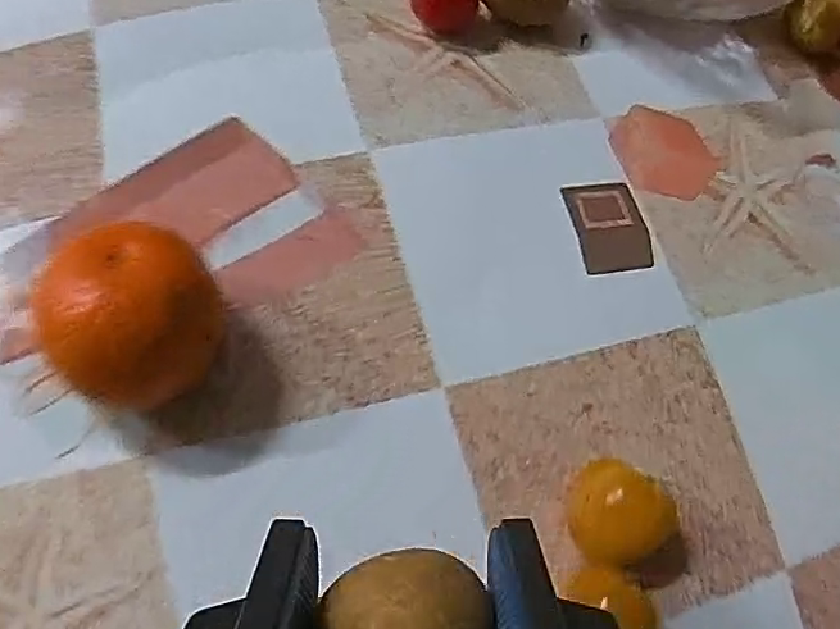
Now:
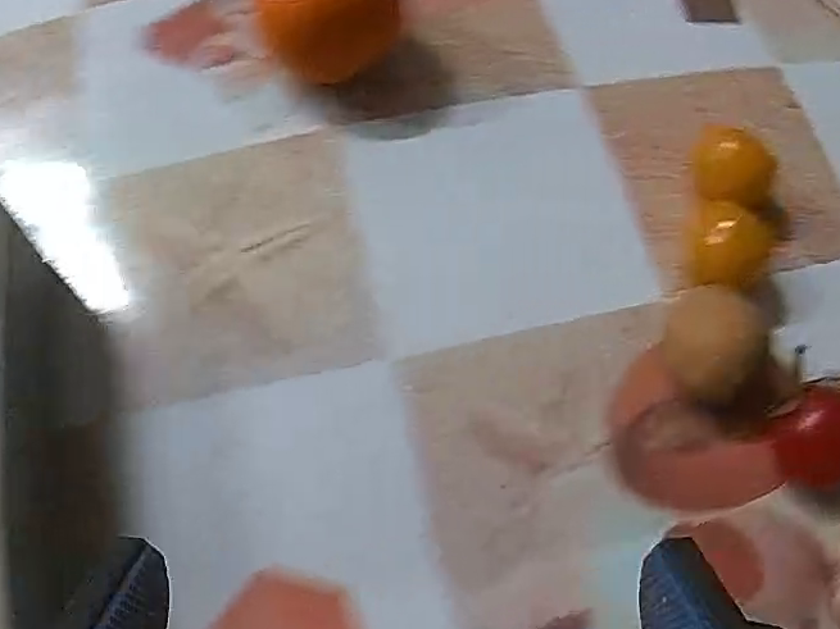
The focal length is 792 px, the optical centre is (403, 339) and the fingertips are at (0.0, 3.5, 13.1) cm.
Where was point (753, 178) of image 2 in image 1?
[643, 533]
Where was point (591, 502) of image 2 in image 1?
out of view
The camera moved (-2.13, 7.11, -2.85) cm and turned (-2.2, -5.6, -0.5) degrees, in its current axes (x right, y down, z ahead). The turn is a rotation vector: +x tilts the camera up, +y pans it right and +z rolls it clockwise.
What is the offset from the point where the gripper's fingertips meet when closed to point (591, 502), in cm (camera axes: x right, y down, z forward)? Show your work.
Match in image 1: out of view, so can't triangulate
Depth by eye ~ 16.0 cm
Right of the camera = (x - centre x) * depth / focal length = (591 - 403) * 16.0 / 792 = 3.8 cm
Down from the camera = (y - centre y) * depth / focal length = (502 - 339) * 16.0 / 792 = 3.3 cm
Offset = (right, down, depth) - fingertips = (3.8, 3.3, 16.0) - (0.0, 3.5, 13.1) = (3.8, -0.2, 2.9) cm
Would the fingertips close on that exact spot? no
